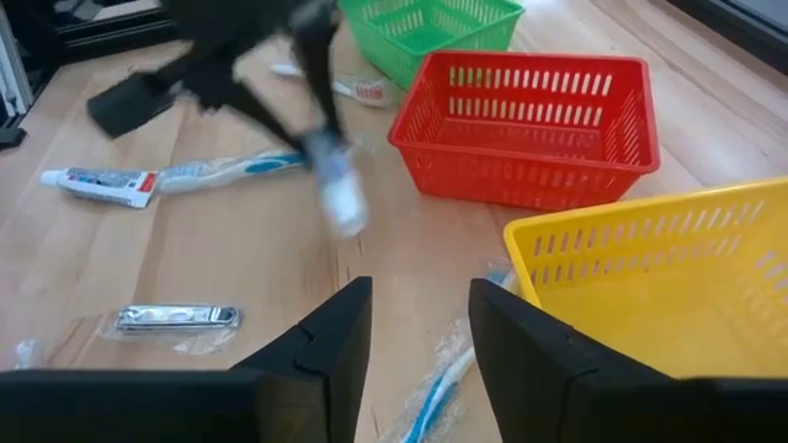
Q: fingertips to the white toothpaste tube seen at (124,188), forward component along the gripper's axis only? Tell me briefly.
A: Roughly 9 inches.
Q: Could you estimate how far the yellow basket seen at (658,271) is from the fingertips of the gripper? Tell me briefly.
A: The fingertips are 7 inches from the yellow basket.
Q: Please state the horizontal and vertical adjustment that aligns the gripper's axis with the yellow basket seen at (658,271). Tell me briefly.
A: It's 6 inches right and 2 inches down.
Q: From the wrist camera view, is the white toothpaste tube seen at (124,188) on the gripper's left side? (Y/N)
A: Y
